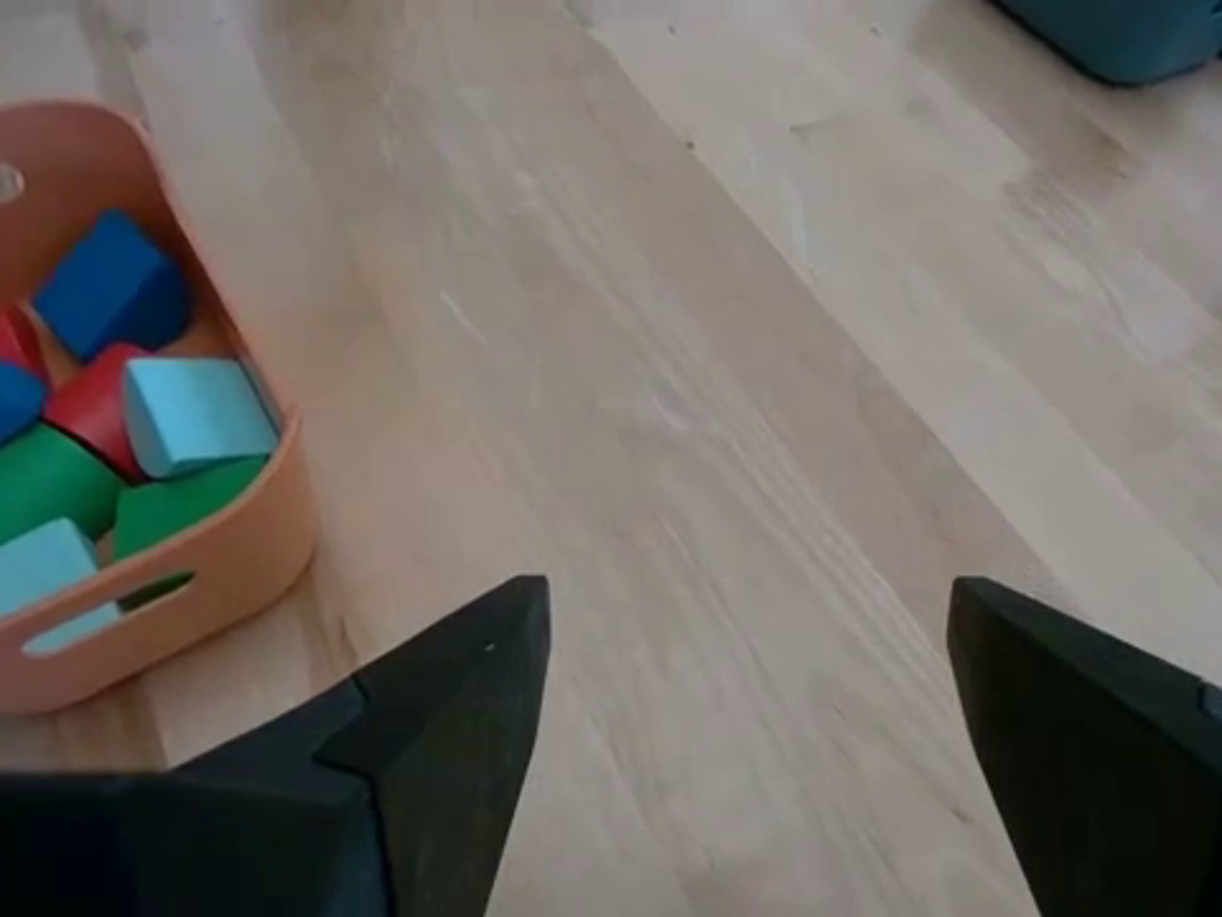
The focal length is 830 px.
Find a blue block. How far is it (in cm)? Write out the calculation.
Pixel: (115, 294)
Endpoints: (68, 348), (161, 254)
Apparent size = sqrt((161 - 68)**2 + (348 - 254)**2) = 132 px
Physical size ~ 3.8 cm
Depth = focal length * physical size / apparent size = 830 * 3.8 / 132 = 23.9 cm
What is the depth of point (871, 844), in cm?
20.1
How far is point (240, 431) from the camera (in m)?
0.216
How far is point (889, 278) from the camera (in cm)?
31.0
